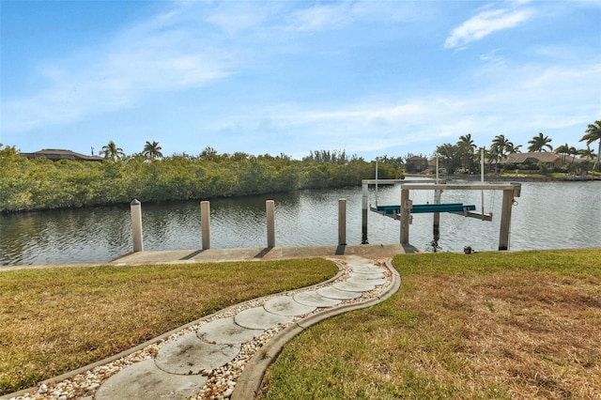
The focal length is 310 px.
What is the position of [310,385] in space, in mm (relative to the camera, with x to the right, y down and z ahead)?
(87, 1644, 2740)

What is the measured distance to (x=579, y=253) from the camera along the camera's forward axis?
794cm

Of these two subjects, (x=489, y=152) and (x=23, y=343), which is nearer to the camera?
(x=23, y=343)

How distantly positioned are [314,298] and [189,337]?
198 centimetres

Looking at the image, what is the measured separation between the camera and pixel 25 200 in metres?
23.1

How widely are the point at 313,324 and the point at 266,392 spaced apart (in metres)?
1.33

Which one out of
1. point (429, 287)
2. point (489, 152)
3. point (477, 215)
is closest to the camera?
point (429, 287)

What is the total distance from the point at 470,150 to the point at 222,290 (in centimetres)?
8567

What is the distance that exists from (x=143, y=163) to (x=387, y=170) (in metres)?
41.8

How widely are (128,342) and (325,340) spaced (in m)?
2.25

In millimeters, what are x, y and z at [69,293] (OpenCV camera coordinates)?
(-3910, 1578, 5223)

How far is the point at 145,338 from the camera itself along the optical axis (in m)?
3.63

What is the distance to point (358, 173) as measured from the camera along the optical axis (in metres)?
54.2

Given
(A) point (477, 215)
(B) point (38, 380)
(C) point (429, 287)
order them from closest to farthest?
(B) point (38, 380) → (C) point (429, 287) → (A) point (477, 215)

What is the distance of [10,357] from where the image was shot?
3.24 meters

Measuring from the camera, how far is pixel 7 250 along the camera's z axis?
13039 millimetres

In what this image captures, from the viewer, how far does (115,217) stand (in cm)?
2148

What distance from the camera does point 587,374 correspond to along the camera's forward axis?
2.89 meters

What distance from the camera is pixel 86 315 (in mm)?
4270

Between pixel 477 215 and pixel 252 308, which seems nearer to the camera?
pixel 252 308

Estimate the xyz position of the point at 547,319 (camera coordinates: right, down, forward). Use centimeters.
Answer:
(320, 155, 400)

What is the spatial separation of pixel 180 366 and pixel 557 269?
7.04 m

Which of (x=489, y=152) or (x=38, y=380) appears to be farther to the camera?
(x=489, y=152)
